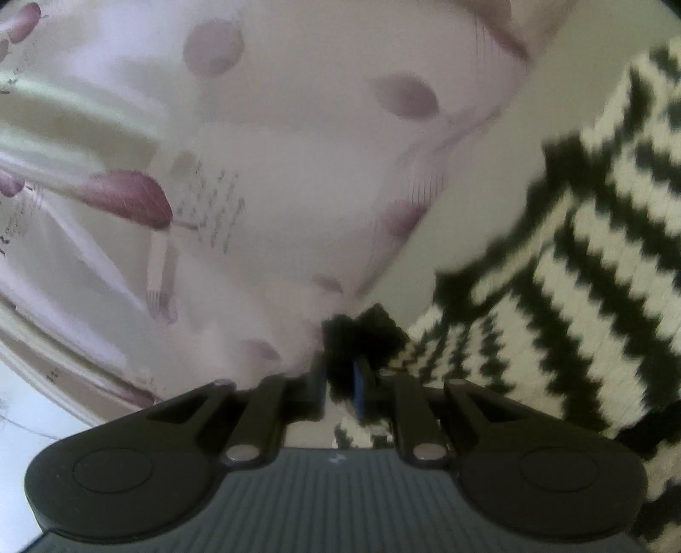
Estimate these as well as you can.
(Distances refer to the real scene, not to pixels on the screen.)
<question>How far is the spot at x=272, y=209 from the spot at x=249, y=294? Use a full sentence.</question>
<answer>A string stretched from the spot at x=272, y=209 to the spot at x=249, y=294 would measure 18.3 cm.</answer>
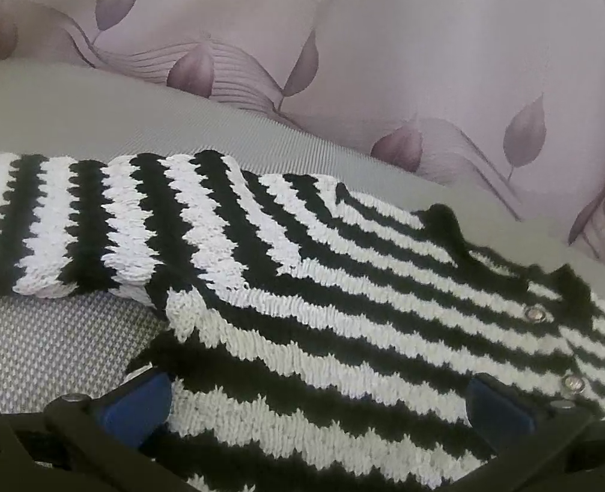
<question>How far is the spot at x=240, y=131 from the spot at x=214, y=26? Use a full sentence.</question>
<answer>A string stretched from the spot at x=240, y=131 to the spot at x=214, y=26 would measure 14.1 cm.</answer>
